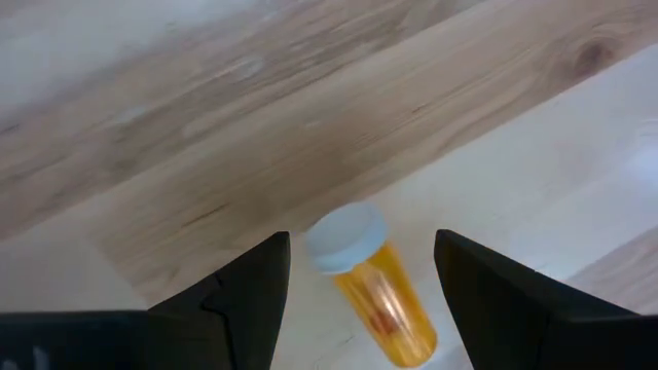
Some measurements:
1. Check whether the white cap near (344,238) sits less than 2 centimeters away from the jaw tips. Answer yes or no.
yes
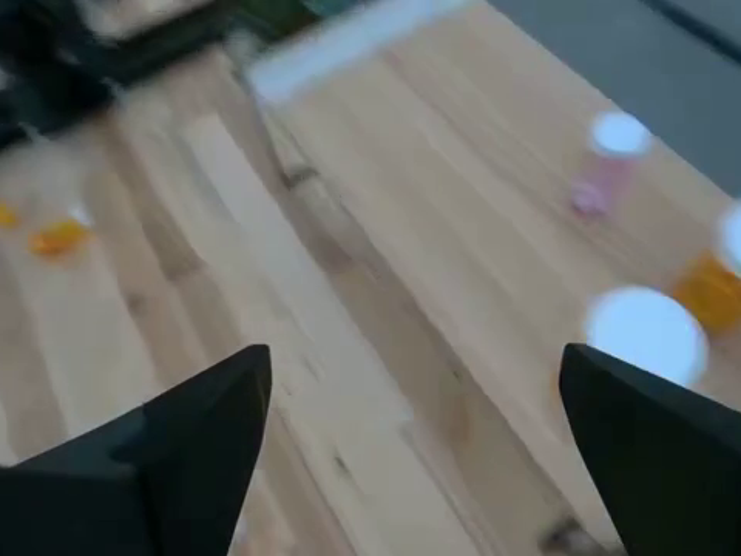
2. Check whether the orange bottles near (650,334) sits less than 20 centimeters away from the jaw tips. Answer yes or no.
yes
